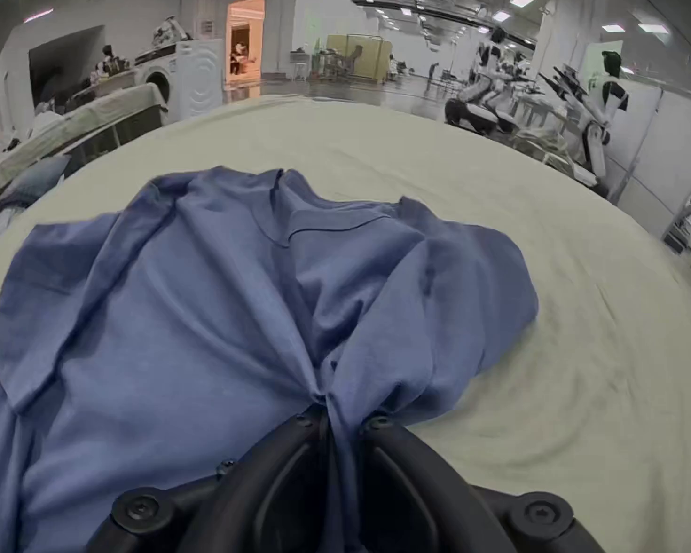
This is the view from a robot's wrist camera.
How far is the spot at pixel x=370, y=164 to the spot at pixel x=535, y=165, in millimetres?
Roughly 540 millimetres.

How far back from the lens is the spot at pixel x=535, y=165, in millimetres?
Roughly 551 millimetres.

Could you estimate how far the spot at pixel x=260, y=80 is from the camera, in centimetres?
Roughly 528 centimetres.

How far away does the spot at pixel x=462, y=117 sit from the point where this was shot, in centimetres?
Roughly 284 centimetres.

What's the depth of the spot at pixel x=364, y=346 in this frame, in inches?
Roughly 4 inches.

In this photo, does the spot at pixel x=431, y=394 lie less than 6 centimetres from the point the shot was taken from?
No.

